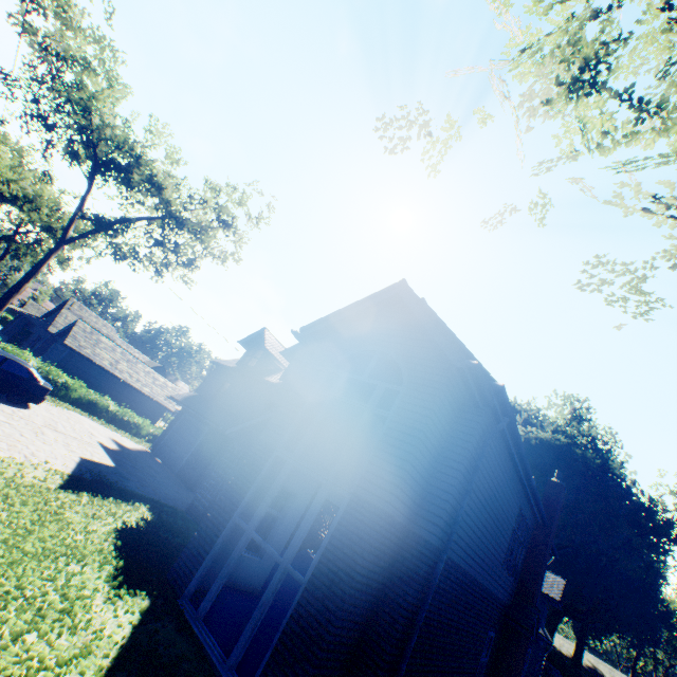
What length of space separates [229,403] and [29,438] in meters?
10.1

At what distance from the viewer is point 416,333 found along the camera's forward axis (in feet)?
28.2

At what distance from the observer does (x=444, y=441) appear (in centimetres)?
764

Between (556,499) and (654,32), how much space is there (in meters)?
15.3

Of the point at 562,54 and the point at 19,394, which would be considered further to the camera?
the point at 19,394

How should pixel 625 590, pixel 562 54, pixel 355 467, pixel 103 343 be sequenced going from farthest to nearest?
pixel 625 590 > pixel 103 343 > pixel 355 467 > pixel 562 54

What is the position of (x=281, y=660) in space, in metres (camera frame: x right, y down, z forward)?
(-0.91, 5.21, 5.47)

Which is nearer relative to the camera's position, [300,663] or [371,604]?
[300,663]

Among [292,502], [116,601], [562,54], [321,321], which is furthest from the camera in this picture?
[292,502]

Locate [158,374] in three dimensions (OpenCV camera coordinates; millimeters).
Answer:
(-18748, 3794, 35188)

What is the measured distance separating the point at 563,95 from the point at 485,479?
307 inches

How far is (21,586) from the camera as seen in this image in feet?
18.2

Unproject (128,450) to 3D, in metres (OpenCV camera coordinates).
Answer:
(-11.06, 5.88, 17.83)

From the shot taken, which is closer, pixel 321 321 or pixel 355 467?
pixel 321 321

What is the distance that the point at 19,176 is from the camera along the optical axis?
2652 centimetres

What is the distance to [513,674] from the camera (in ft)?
37.0

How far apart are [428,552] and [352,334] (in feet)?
18.0

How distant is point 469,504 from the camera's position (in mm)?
7750

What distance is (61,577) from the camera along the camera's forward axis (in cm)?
632

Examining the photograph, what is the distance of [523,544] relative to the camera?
41.4 feet

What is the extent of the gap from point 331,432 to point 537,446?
134ft

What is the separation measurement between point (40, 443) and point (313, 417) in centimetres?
976

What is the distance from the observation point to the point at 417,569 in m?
6.36
